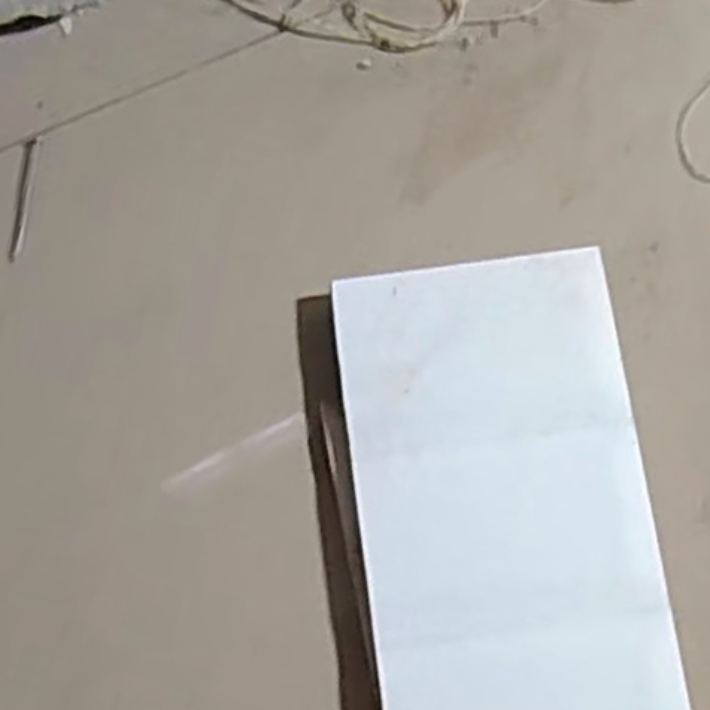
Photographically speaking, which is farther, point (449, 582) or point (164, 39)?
point (164, 39)

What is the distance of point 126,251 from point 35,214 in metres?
0.038

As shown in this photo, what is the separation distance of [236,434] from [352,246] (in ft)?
0.270

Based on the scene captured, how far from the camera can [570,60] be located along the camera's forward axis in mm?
391

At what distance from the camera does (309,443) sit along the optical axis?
36.4 centimetres

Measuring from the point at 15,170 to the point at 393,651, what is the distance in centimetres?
22.6

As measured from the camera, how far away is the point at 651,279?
0.374 meters

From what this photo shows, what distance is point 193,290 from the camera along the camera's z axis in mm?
386

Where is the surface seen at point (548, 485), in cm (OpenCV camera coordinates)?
(6.6, 4.4, 34.6)

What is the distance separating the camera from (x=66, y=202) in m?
0.390

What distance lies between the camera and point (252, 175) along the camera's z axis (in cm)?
39.3

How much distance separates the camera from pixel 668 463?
0.357 meters

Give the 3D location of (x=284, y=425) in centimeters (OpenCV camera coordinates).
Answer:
(-2.5, 2.5, 37.0)

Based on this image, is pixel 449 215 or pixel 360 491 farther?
pixel 449 215

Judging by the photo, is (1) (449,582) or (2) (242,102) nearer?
(1) (449,582)

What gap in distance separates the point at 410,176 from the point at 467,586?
15.3 cm

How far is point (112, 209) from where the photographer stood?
15.37 inches

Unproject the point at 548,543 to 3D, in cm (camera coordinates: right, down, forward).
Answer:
(6.5, 6.3, 34.3)

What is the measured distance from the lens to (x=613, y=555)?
340mm

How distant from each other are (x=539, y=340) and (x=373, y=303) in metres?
0.060

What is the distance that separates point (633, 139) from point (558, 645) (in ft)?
0.619
